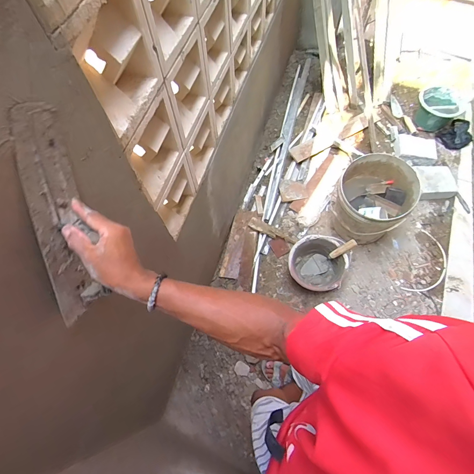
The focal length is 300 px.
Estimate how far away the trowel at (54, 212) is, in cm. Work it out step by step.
Edges: (18, 103), (84, 312)
Real size ~ 29.4 cm
Size in the image = sqrt((84 - 18)**2 + (312 - 103)**2) = 219 px
Distance = focal length * real size / size in the image = 300 * 29.4 / 219 = 40.3 cm
